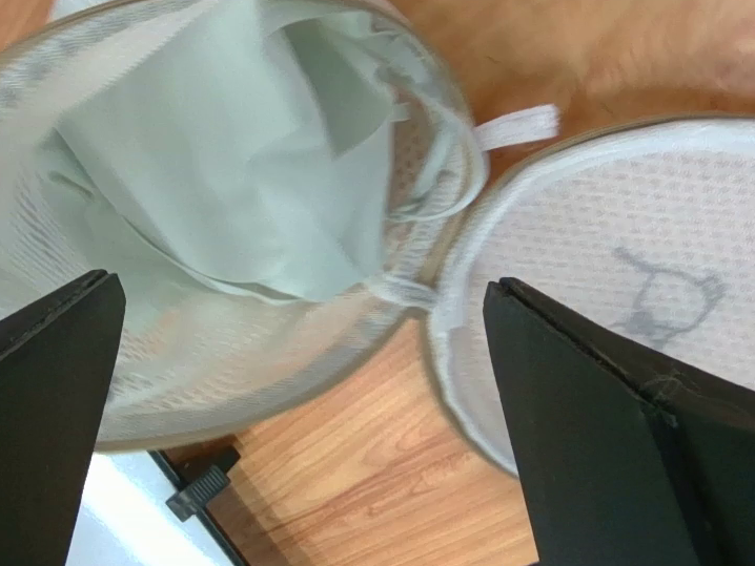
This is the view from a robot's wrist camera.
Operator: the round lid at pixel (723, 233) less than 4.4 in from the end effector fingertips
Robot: no
